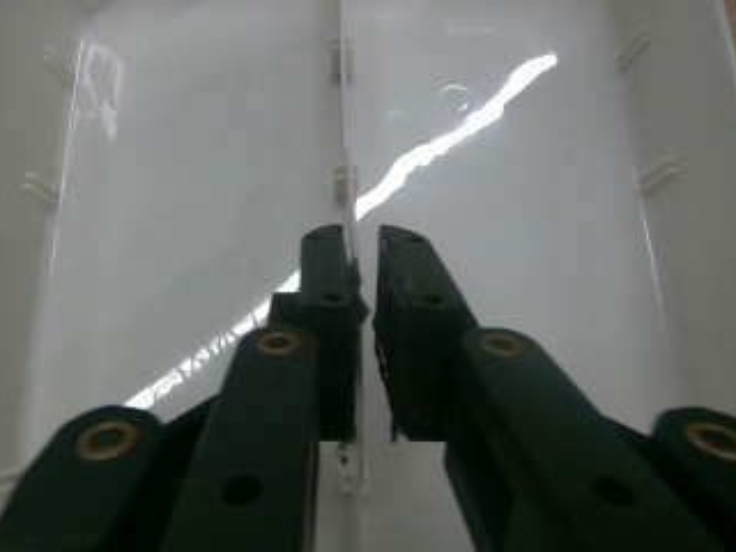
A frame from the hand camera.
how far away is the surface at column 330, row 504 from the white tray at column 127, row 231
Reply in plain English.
I'd say 8.7 cm.

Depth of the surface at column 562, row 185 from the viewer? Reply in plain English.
Maybe 14.1 cm.

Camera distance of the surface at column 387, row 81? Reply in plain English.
14.6 cm or so.

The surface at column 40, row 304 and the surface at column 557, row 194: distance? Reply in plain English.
My estimate is 13.6 cm.

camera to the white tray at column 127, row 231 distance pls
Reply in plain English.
It's about 13.1 cm away.

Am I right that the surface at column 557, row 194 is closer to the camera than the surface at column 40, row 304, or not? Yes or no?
No

